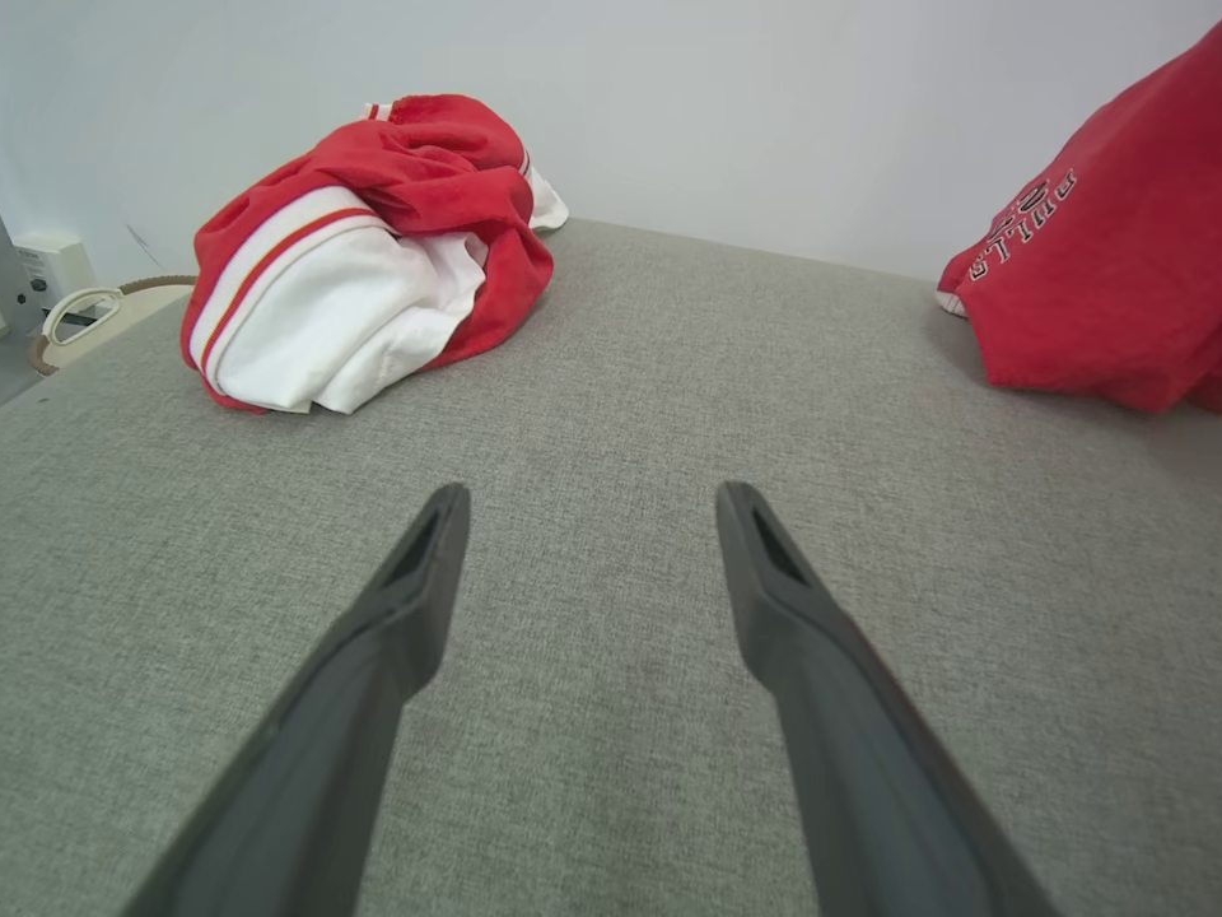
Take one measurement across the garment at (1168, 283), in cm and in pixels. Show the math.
True size ≈ 12.7 cm
Edges: (1168, 63), (1168, 406)
Apparent size = 406 - 63 = 343 px
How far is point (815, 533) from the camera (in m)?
0.201
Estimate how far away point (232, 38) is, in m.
0.576
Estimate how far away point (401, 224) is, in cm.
25.6
